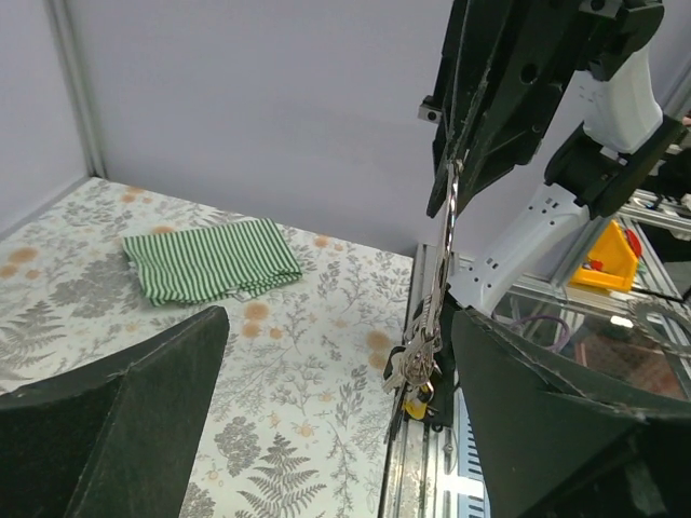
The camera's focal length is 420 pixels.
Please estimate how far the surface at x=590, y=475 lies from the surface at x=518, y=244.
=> 49.8cm
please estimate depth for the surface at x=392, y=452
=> 54.5cm
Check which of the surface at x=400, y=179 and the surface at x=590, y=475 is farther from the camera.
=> The surface at x=400, y=179
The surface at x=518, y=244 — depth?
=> 52.9cm
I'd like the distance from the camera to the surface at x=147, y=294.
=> 62.7cm
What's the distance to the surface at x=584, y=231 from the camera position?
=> 78.6cm
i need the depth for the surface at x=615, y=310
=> 84.2cm
